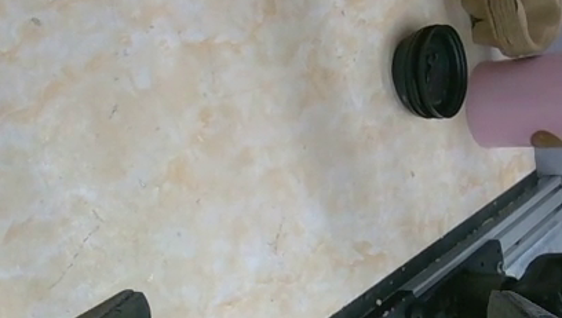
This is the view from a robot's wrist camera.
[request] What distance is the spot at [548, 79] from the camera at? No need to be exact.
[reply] Around 63 centimetres
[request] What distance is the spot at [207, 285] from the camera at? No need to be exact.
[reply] Around 45 centimetres
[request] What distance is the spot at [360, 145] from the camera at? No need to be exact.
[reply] Around 57 centimetres
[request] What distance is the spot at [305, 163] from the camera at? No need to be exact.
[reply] Around 52 centimetres
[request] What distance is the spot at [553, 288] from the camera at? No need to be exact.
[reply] Around 55 centimetres
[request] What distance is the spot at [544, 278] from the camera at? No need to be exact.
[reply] Around 57 centimetres
